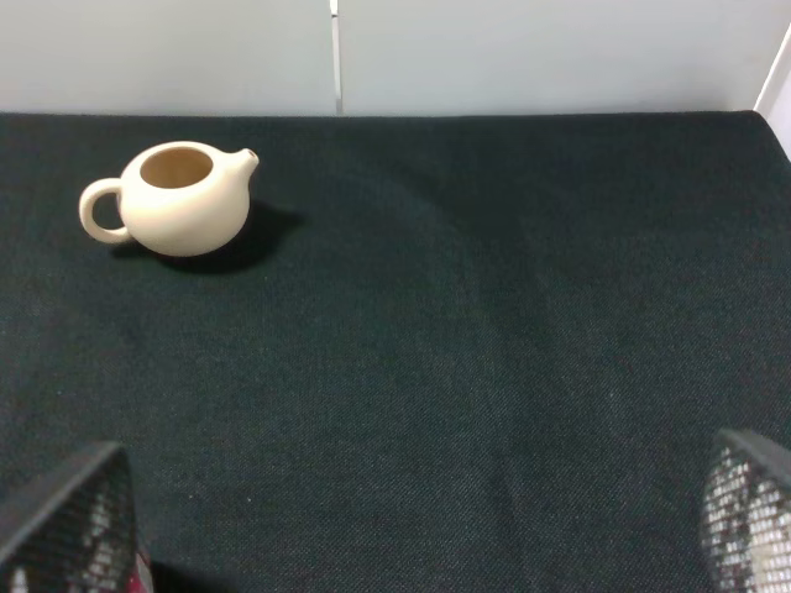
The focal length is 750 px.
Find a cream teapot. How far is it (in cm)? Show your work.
Pixel: (178, 197)
Edge pixels: (159, 253), (174, 142)
Apparent size = √((174 - 159)² + (253 - 142)²) = 112 px
Real size ≈ 7.9 cm
Depth = focal length · real size / apparent size = 750 · 7.9 / 112 = 52.9 cm
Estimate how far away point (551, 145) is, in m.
0.643
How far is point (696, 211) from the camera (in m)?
0.587
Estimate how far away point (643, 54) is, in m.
0.644
